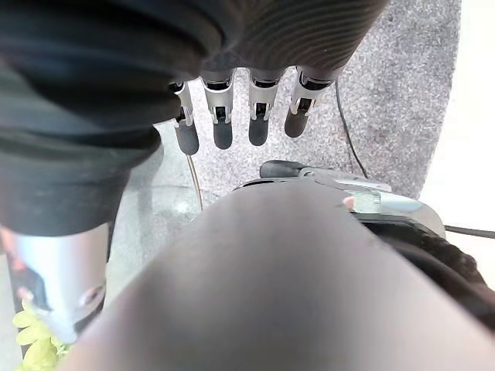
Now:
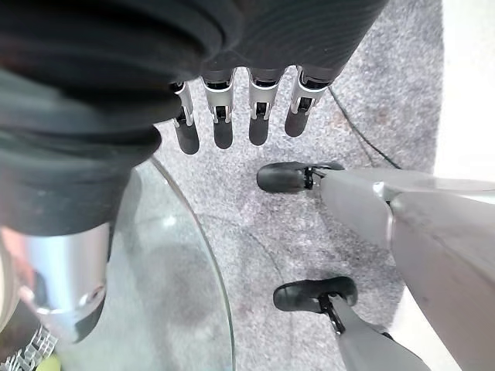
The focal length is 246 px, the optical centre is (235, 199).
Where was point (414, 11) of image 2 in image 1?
[430, 50]
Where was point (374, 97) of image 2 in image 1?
[378, 119]
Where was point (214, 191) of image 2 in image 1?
[222, 173]
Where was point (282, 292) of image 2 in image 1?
hidden
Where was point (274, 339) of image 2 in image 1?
hidden
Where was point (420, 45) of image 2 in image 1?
[429, 79]
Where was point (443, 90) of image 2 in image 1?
[443, 124]
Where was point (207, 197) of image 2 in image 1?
[215, 177]
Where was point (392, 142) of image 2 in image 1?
[386, 162]
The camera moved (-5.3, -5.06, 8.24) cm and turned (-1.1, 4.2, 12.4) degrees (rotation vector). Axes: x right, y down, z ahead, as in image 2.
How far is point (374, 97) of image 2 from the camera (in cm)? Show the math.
Same point in image 1: (378, 119)
Lens distortion: small
Without the rotation = (378, 119) rotated by (1.1, -4.2, -12.4) degrees = (336, 91)
Parallax in x = 336 - 374 = -38 px
Pixels from centre = 336 - 235 = 101 px
Depth = (focal length * move right - pixels from centre * move ahead) / parallax = (246 * (-5.3) - 101 * 8.24) / (-38) = (-1303.8 - 832.24) / (-38) = -2136.04 / (-38) = 56.2 cm
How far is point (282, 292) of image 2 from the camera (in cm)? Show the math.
Same point in image 1: hidden, so can't triangulate
Depth ~ 61.0 cm
